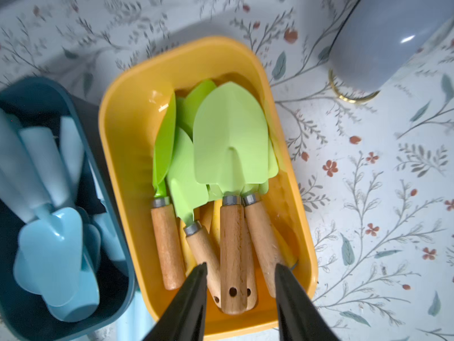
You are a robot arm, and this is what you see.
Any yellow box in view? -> yes
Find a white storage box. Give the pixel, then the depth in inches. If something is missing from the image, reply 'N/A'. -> N/A
